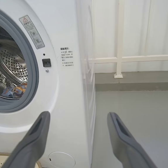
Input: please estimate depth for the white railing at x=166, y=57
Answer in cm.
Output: ~108.8cm
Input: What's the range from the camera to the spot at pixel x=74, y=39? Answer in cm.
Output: ~33.6cm
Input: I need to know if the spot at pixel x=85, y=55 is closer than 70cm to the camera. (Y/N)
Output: Y
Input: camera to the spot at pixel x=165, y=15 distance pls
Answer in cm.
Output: ~99.5cm
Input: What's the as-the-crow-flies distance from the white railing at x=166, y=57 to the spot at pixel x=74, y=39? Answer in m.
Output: ~0.975m
